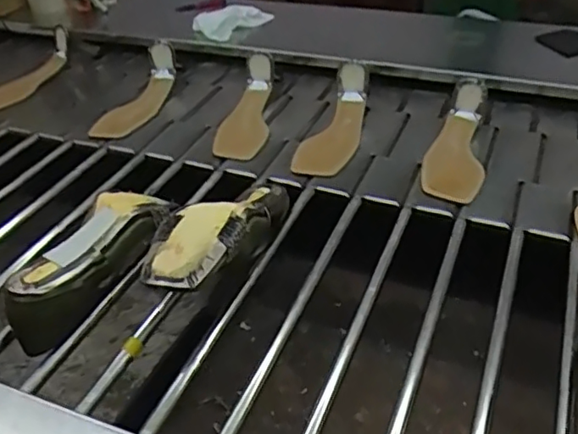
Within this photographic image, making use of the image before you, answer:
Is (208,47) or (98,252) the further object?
(208,47)

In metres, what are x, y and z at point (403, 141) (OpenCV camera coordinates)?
(0.160, -0.106, 0.827)

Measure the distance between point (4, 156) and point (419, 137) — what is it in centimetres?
58.2

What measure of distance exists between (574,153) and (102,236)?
59.8 centimetres

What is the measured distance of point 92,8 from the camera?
1.201 m

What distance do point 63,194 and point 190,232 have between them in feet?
0.979

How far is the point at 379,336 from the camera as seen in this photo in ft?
2.590

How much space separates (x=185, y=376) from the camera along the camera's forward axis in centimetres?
54.8

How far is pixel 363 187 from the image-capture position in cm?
74.5

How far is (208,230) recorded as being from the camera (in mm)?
567

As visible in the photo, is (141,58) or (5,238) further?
(141,58)

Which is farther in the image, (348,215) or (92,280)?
(348,215)

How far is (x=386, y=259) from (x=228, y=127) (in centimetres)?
33.9

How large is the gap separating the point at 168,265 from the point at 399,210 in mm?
302

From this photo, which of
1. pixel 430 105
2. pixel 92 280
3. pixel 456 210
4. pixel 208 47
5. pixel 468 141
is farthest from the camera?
pixel 208 47

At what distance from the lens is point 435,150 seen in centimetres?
79.2

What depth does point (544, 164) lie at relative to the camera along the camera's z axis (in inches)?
30.08

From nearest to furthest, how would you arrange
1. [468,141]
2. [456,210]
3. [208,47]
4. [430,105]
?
[456,210] → [468,141] → [430,105] → [208,47]

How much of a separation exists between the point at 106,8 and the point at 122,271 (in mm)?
743

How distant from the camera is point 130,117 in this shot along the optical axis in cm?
89.9

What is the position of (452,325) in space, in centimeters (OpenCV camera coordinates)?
(22.0, 14.7, 79.9)

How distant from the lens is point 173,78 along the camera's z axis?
0.980 meters

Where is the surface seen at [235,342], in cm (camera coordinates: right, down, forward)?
(-7.3, 17.0, 80.0)
